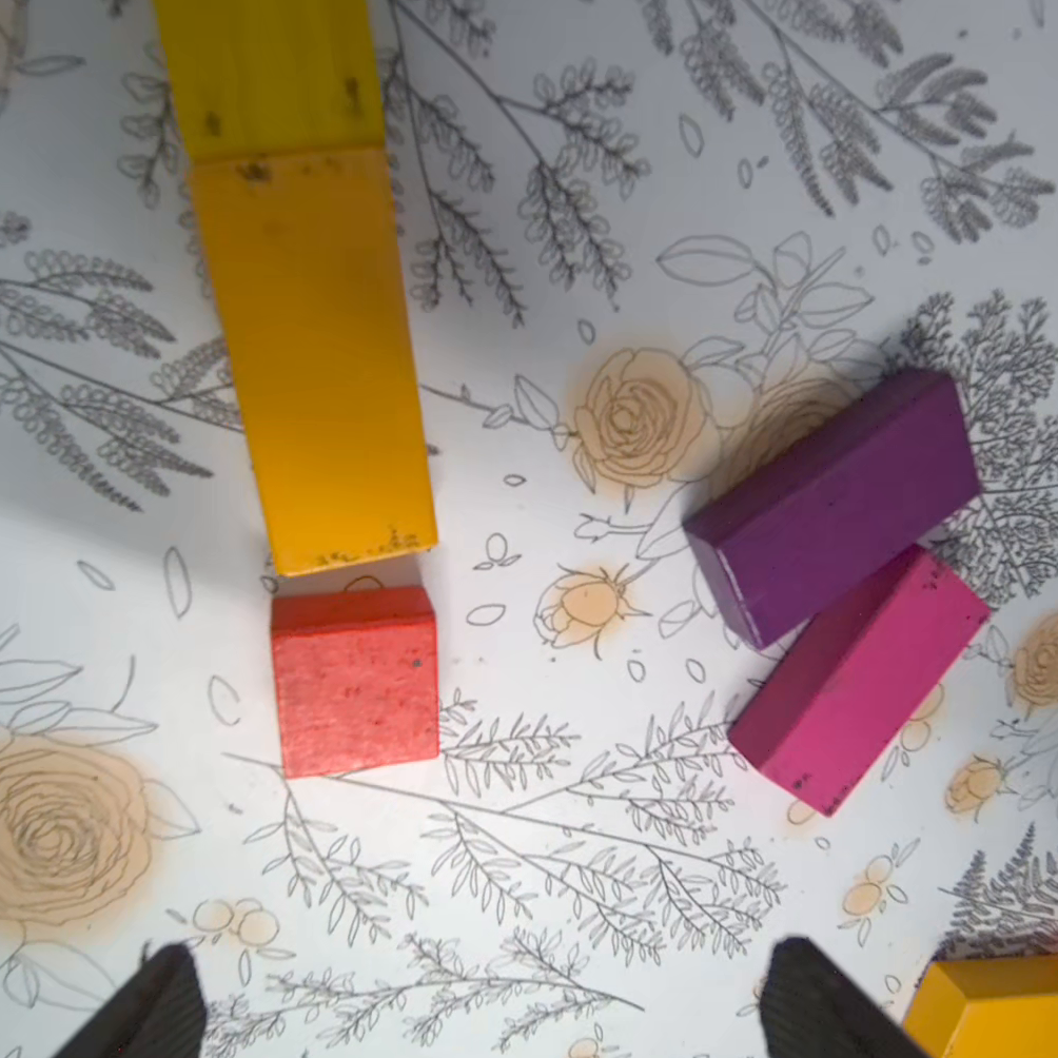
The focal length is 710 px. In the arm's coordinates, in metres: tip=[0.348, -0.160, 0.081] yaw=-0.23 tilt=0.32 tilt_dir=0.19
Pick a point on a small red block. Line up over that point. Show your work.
Small red block: at (355, 678)
Going straight down, the gripper lands at: (403, 762)
Gap right in the image ~ -0.007 m
Gap up in the image ~ 0.018 m
Image right, in the arm's axes = (cos(yaw), sin(yaw)) = (cos(-0.23), sin(-0.23)) = (0.974, -0.228)
Image up, in the arm's axes = (-sin(yaw), cos(yaw)) = (0.228, 0.974)
Move = gap right * image right + gap up * image up = -0.007 * (0.974, -0.228) + 0.018 * (0.228, 0.974) = (-0.003, 0.019) m
Goal = tip + move = (0.348, -0.160) + (-0.003, 0.019) = (0.345, -0.141) m
Distance to move = sqrt((-0.003)**2 + 0.019**2) = 0.019 m
Lined up already (within 0.02 m)? 0.019 < 0.02, so yes
